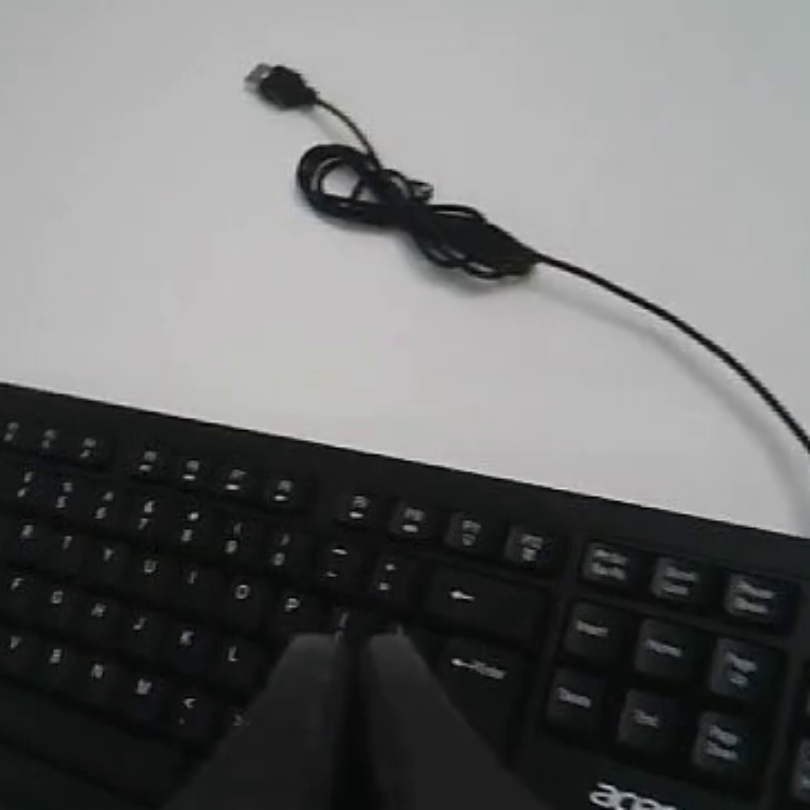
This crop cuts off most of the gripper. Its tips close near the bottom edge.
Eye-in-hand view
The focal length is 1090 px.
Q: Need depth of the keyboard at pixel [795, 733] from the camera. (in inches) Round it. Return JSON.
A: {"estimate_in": 11}
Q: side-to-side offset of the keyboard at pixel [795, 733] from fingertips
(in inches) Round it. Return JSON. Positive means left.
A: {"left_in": -4}
